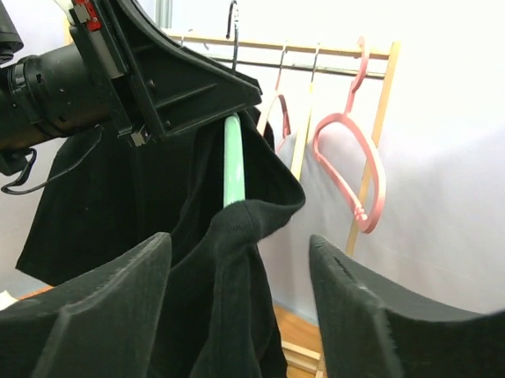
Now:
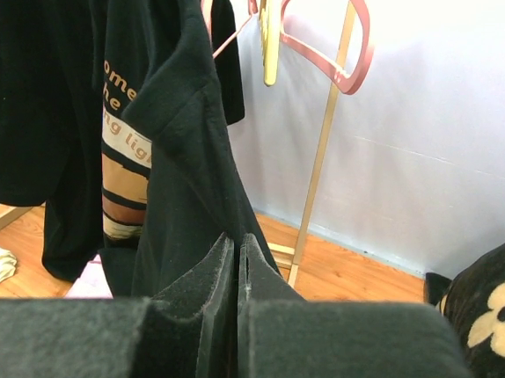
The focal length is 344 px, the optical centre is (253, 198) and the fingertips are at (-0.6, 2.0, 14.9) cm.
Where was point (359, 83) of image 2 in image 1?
[372, 225]
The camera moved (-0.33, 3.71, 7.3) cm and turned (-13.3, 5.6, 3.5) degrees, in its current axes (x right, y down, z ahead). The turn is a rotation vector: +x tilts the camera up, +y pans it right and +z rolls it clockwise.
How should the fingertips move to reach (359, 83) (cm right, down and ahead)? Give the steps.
Same point in image 1: (372, 225)
Lens distortion: small
Corrected for the turn = (372, 225) rotated by (13.3, -5.6, -3.5) degrees = (335, 139)
Parallax in y = 139 - 83 = 56 px
Pixels from centre = 139 - 198 = -59 px
Depth = (focal length · move down - pixels from centre · move ahead) / parallax = (344 · 3.71 - (-59) · 7.3) / 56 = (1276.24 - (-430.7)) / 56 = 1706.94 / 56 = 30.5 cm
Right of the camera = (x - centre x) · depth / focal length = (359 - 253) · 30.5 / 344 = 9.4 cm
Down from the camera = (y - centre y) · depth / focal length = (83 - 198) · 30.5 / 344 = -10.2 cm
From the fingertips = (right, down, depth) - fingertips = (9.4, -10.2, 30.5) - (-0.6, 2.0, 14.9) = (10.0, -12.2, 15.6) cm
Between the fingers? no
